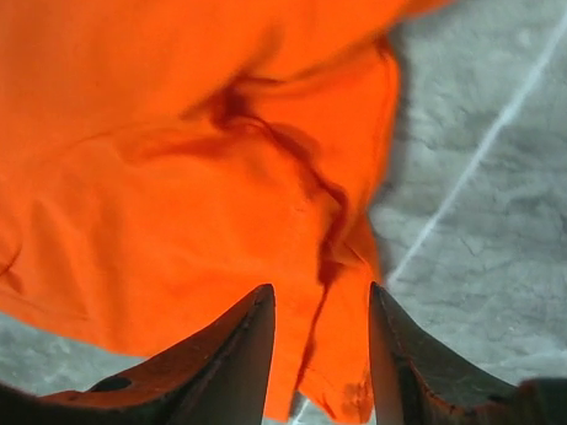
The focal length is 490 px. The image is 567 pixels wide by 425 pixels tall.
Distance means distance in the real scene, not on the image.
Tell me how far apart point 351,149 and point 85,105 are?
0.116 metres

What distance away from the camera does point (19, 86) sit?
9.38 inches

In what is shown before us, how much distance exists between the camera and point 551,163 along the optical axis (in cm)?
14.6

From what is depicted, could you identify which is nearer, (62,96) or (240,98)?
(240,98)

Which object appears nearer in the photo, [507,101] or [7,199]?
[507,101]

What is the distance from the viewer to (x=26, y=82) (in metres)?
0.233

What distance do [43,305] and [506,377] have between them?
0.265 metres

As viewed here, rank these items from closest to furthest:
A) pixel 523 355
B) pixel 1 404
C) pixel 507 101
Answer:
pixel 1 404 < pixel 507 101 < pixel 523 355

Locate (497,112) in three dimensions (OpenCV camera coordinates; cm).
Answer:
(6.8, -3.2, 14.9)

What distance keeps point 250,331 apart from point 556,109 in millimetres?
111

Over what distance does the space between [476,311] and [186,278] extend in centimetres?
13.7

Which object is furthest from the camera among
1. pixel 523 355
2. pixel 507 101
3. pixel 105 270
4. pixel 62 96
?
pixel 105 270

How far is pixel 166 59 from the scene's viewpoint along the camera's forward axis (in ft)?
0.560

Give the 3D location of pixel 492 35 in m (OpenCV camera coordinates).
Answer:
(0.063, -0.054, 0.142)

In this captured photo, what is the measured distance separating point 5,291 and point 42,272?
5.1cm

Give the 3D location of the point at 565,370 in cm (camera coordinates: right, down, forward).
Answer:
(10.6, 6.0, 16.9)

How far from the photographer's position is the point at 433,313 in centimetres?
18.8

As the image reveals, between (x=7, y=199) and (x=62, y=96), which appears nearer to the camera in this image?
(x=62, y=96)

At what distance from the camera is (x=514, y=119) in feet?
0.481

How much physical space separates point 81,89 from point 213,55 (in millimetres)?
79

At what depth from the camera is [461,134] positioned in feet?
0.514

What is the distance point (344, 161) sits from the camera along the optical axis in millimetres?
167

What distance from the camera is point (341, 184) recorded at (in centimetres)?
16.9
